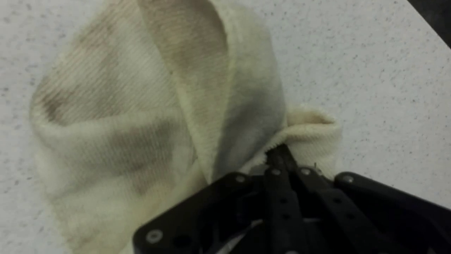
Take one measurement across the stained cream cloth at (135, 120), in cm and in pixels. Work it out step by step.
Real size ≈ 13.9 cm
Edges: (35, 157), (277, 68)
Size in pixels = √((277 − 35)² + (157 − 68)²) = 258 px
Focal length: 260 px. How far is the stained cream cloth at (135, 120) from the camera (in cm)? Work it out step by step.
Depth = focal length × real size ÷ size in pixels = 260 × 13.9 ÷ 258 = 14.0 cm
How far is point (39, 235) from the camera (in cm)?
14.9
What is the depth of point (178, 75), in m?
0.14
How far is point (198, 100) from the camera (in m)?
0.14
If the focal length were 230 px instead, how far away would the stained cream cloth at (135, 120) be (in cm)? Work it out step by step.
Depth = focal length × real size ÷ size in pixels = 230 × 13.9 ÷ 258 = 12.4 cm
